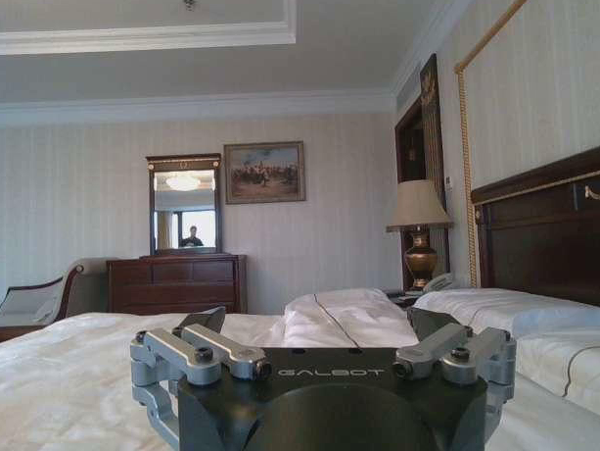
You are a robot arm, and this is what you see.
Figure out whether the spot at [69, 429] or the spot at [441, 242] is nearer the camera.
the spot at [69, 429]
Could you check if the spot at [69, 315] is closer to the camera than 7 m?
yes
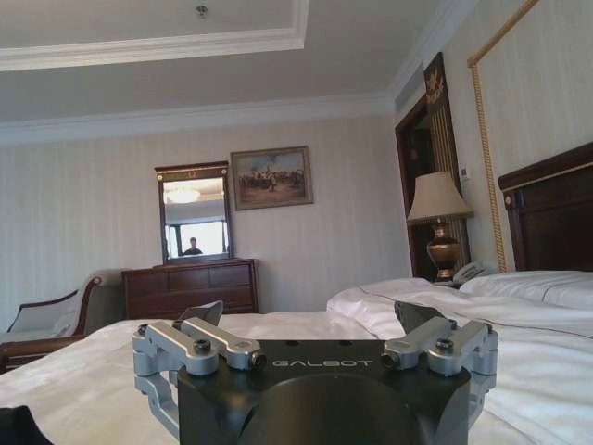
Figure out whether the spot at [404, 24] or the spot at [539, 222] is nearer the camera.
the spot at [539, 222]
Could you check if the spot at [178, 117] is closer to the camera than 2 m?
no
